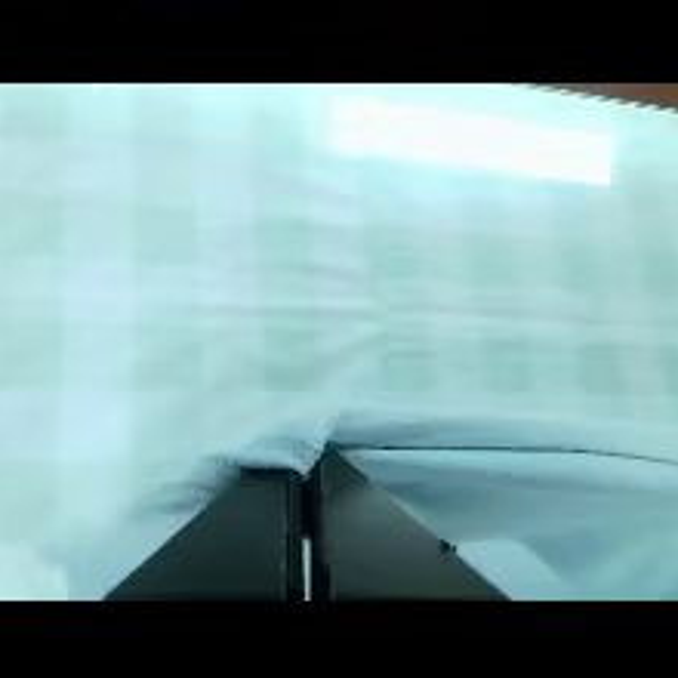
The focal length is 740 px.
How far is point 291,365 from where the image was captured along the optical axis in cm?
46.9

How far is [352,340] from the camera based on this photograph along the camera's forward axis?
0.491m

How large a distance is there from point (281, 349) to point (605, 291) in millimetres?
273

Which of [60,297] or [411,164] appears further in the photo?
[411,164]

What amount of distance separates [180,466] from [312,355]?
11.1 cm

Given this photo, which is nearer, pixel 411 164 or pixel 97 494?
pixel 97 494

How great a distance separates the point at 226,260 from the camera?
477mm

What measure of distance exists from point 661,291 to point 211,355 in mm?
374

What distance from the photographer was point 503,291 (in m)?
0.549

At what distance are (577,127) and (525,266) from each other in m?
0.152

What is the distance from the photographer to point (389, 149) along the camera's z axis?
21.77 inches

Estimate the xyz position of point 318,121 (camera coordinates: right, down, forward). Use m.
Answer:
(-0.015, -0.157, 0.538)

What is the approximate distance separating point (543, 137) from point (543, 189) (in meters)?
0.050

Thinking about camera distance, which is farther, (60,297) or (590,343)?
(590,343)

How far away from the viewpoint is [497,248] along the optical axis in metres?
0.559

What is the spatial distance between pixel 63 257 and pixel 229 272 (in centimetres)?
10.2

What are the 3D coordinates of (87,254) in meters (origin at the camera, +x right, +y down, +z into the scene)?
(-0.153, -0.052, 0.447)

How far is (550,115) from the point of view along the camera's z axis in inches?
24.49

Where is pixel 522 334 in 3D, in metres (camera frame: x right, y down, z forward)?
(0.133, -0.003, 0.542)

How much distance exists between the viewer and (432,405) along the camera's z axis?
49.6 cm

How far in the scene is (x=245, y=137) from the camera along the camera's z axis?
513mm
